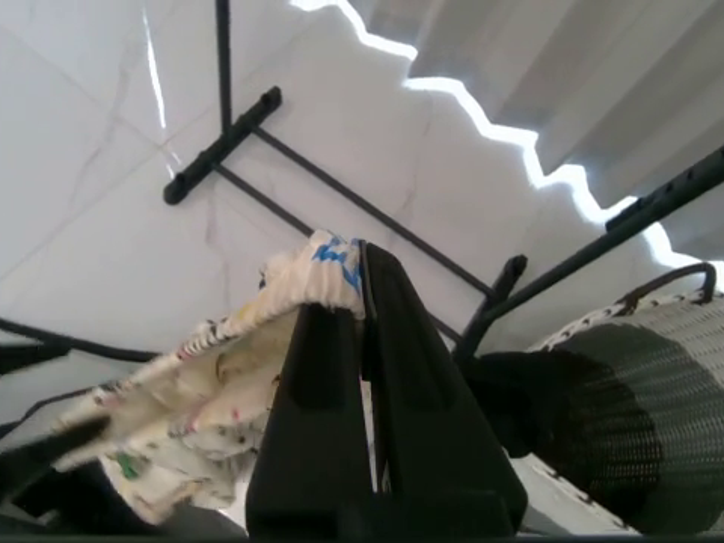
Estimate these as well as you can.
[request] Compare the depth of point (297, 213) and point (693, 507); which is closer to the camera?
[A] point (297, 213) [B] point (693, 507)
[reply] B
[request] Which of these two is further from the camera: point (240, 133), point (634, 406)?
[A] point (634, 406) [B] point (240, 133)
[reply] B
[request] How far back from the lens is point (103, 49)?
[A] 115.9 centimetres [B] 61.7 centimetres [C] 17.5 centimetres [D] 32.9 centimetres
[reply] A
